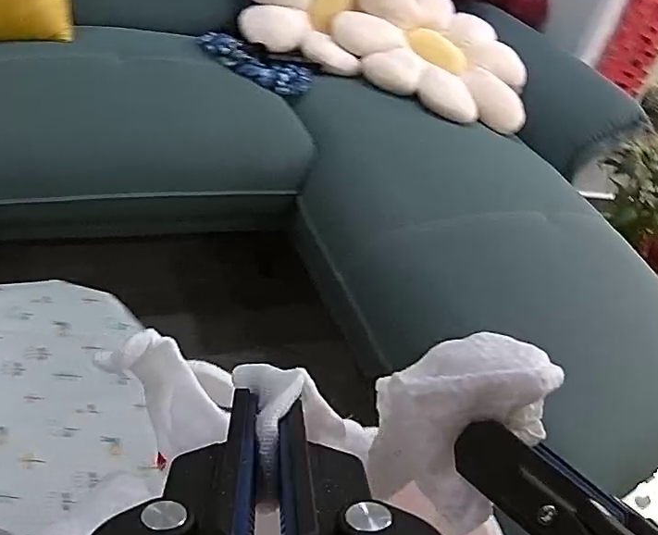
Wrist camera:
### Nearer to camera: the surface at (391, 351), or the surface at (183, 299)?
I'd say the surface at (391, 351).

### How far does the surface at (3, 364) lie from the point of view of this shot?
45.3 centimetres from the camera.

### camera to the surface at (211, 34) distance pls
The camera is 122.7 centimetres from the surface at (211, 34).

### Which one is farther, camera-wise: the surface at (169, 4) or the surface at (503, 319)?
The surface at (169, 4) lies farther out.

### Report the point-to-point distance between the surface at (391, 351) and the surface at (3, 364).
Straight line: 54.2 centimetres.

